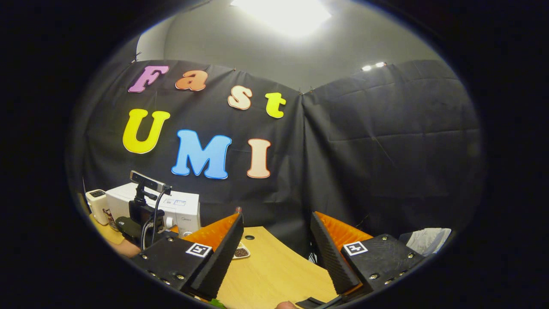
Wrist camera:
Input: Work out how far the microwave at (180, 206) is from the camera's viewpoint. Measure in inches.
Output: about 15.1 in
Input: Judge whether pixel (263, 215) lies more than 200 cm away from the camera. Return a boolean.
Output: false
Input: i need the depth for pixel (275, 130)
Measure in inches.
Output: about 39.7 in
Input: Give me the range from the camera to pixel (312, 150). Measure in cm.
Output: about 99.2 cm
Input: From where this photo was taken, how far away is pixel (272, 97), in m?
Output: about 1.045 m
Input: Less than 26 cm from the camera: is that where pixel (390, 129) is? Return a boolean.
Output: false
